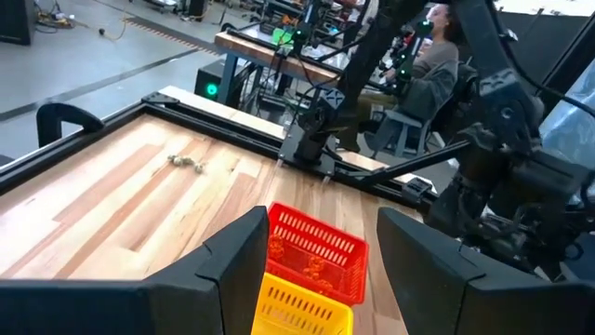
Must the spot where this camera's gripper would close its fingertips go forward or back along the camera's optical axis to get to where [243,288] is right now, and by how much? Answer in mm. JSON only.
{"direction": "back", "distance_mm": 37}

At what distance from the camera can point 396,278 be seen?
0.294 feet

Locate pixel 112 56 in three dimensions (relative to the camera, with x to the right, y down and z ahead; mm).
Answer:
(-1961, -1194, 3134)

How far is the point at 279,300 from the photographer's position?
0.341 meters

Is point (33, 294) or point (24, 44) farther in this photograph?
point (24, 44)

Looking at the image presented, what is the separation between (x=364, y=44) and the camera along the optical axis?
0.531 m

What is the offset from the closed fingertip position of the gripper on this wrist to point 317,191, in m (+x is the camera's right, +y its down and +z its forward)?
(0.027, 0.025, 0.510)

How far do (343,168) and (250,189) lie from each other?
23.6 cm

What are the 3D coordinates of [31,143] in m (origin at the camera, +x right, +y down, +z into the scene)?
(-1.537, -0.150, 1.705)

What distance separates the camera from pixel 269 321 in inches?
13.84

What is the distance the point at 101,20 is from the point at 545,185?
4.929m

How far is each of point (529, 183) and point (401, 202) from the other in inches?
12.49

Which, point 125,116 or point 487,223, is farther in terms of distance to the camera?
point 125,116

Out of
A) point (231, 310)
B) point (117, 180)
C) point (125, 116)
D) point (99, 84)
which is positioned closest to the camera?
point (231, 310)

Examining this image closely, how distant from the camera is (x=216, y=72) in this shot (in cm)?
215.4

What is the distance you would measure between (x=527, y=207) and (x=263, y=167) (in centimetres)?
44.4

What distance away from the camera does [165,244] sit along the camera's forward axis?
394 mm

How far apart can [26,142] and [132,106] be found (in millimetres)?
1619

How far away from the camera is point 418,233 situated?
0.082m

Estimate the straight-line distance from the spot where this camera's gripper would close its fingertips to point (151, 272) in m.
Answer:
0.325

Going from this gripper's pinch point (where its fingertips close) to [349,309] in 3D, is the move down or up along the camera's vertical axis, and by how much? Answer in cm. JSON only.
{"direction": "down", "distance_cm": 13.4}

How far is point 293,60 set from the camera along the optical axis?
1.618 meters

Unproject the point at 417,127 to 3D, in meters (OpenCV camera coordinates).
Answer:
(0.765, -0.271, 1.938)

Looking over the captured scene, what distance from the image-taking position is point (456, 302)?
63mm

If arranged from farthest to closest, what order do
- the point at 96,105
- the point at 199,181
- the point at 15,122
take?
the point at 96,105
the point at 15,122
the point at 199,181

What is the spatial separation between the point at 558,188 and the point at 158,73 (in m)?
3.454

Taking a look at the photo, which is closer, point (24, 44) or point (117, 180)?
point (117, 180)
